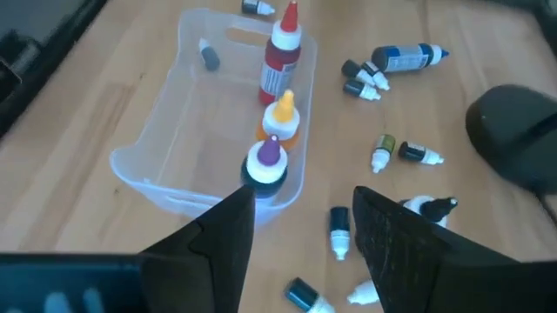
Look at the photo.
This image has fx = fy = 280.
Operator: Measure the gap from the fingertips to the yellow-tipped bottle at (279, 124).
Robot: 4.3 inches
